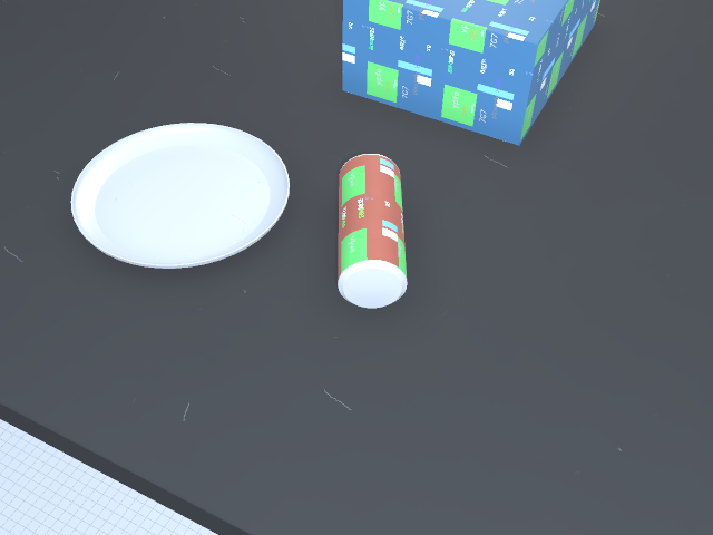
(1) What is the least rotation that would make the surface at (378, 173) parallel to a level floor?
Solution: about 13°
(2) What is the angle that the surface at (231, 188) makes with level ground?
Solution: about 0°
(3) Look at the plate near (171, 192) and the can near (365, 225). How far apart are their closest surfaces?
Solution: about 44 millimetres
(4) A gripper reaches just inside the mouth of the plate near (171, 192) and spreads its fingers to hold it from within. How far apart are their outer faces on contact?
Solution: about 185 millimetres
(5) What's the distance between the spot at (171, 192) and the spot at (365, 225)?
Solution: about 201 millimetres
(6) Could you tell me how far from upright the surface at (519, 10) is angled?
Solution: about 90°
